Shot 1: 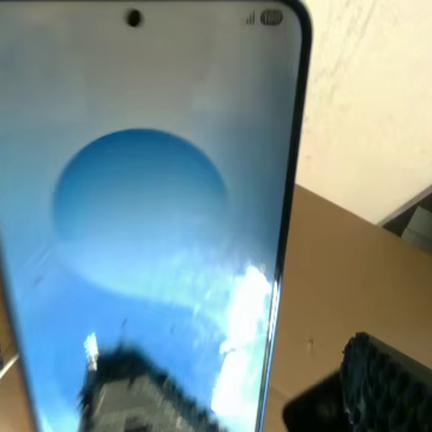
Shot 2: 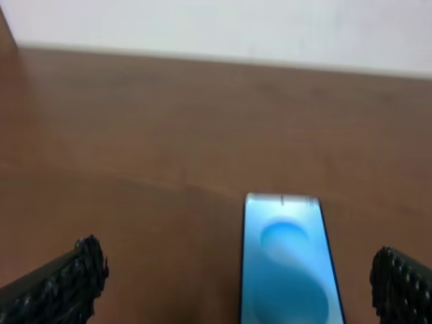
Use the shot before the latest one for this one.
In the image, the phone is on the left.
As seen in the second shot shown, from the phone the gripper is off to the left.
